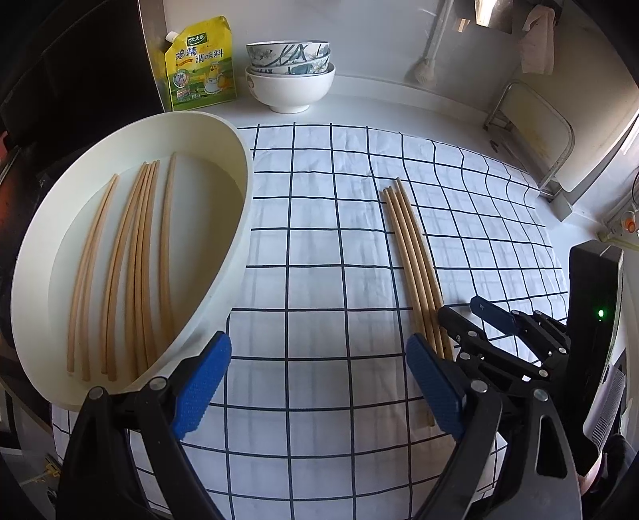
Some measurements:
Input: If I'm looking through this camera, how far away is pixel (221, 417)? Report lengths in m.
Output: 0.148 m.
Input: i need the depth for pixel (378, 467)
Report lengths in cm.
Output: 13.8 cm.
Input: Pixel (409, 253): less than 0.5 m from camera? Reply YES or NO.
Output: YES.
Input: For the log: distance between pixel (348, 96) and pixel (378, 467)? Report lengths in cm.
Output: 53.1 cm.
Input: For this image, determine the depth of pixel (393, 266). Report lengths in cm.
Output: 21.7 cm.
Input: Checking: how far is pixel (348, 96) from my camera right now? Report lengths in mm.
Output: 375 mm.
